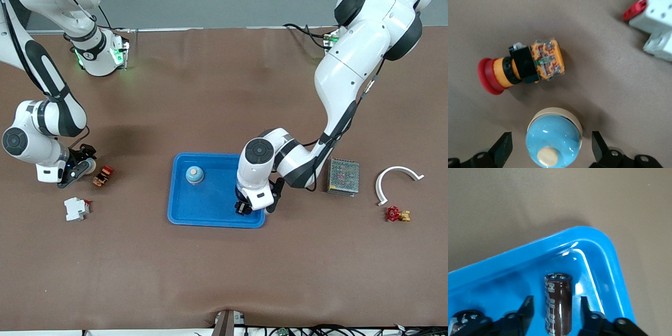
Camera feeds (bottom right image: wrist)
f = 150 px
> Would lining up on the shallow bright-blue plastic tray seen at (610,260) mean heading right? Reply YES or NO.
YES
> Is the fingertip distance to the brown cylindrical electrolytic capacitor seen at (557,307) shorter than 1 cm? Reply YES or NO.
NO
